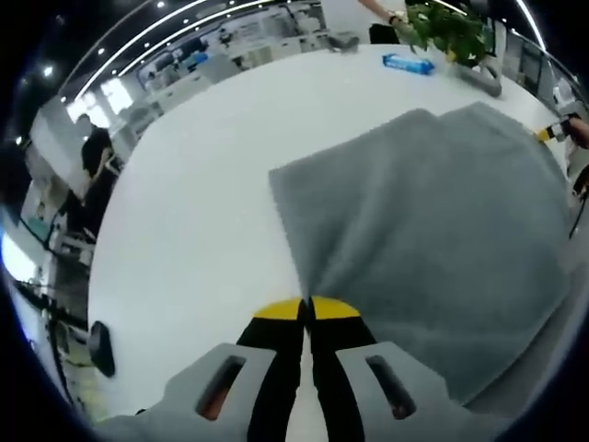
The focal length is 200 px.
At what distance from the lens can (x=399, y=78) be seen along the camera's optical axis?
382 mm

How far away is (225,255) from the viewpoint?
0.19 meters

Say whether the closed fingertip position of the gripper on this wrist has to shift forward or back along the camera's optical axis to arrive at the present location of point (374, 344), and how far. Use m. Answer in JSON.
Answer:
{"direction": "back", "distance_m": 0.065}

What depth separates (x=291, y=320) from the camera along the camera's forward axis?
0.278 ft

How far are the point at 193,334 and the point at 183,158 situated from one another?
32.8cm

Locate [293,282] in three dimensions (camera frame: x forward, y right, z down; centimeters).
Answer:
(16.0, -0.8, 5.7)

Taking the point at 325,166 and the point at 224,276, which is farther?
the point at 325,166

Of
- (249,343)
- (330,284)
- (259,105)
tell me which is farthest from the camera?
(259,105)

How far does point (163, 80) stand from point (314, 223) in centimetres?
550.7

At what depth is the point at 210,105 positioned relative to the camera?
0.51 meters

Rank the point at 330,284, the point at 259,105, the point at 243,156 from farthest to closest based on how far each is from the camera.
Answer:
the point at 259,105, the point at 243,156, the point at 330,284

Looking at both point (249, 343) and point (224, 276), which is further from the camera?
point (224, 276)

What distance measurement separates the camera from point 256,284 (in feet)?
0.54

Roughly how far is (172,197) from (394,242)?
31.5 centimetres

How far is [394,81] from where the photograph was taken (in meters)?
0.37

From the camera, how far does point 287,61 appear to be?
0.69m

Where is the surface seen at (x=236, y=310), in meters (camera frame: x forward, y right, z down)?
(0.154, -0.059, 0.086)

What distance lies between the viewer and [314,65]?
545mm

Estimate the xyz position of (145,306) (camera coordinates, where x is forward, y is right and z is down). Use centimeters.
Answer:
(16.8, -19.8, 11.6)

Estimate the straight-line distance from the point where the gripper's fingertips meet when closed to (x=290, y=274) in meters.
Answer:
0.04

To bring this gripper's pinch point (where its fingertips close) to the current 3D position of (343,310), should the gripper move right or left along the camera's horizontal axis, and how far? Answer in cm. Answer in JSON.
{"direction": "right", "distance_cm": 2.3}

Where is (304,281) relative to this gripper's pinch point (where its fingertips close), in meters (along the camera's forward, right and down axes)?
(0.007, 0.004, -0.004)

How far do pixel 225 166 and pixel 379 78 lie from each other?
439 mm

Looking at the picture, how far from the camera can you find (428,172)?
0.17 meters

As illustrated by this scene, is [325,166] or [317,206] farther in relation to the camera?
[325,166]

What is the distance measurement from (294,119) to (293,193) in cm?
19.7

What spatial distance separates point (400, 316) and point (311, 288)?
0.07m
